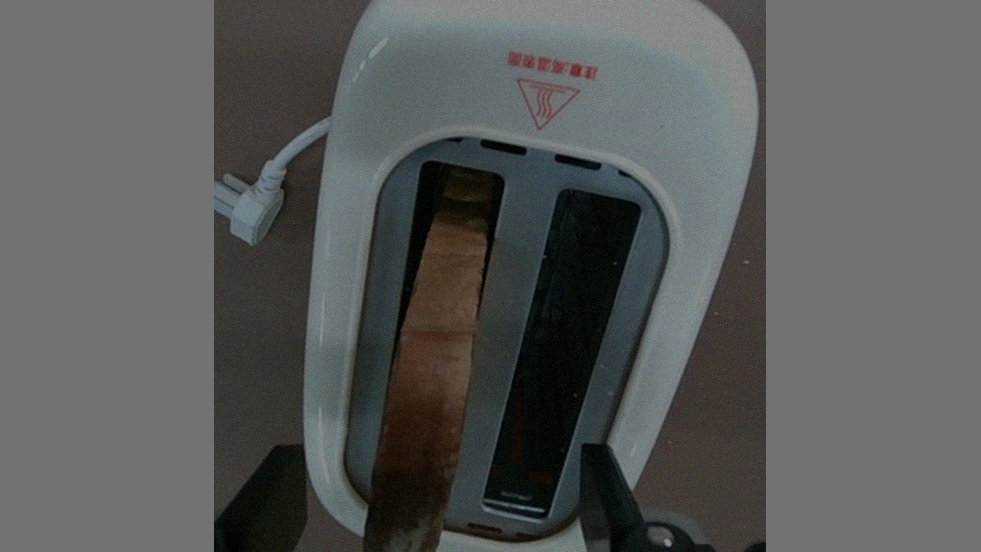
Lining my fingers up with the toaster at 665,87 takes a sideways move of 60 mm right.
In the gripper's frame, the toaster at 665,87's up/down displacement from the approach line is 102 mm up.
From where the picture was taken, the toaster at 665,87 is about 162 mm away.
